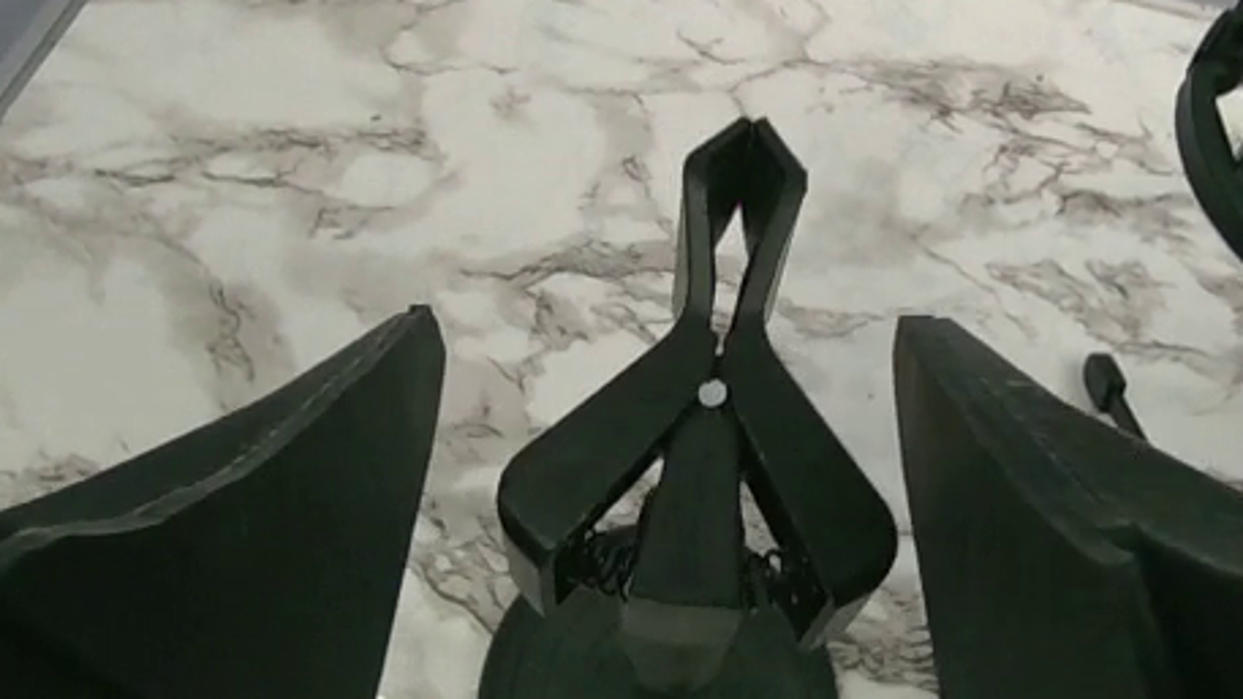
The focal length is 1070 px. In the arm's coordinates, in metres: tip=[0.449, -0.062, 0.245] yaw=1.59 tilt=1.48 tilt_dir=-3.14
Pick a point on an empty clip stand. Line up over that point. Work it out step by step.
Empty clip stand: at (694, 458)
Where the gripper would land: (677, 345)
Offset right in the picture ~ 0.002 m
Offset up in the picture ~ -0.017 m
Picture right, in the arm's axes = (cos(yaw), sin(yaw)) = (cos(1.59), sin(1.59)) = (-0.019, 1.000)
Picture up, in the arm's axes = (-sin(yaw), cos(yaw)) = (-1.000, -0.019)
Move = offset right * picture right + offset up * picture up = 0.002 * (-0.019, 1.000) + (-0.017) * (-1.000, -0.019) = (0.017, 0.002) m
New position = tip + move = (0.449, -0.062) + (0.017, 0.002) = (0.466, -0.060) m
Length of the move = sqrt(0.017**2 + 0.002**2) = 0.017 m
Lined up already (within 0.02 m)? 0.017 < 0.02, so yes
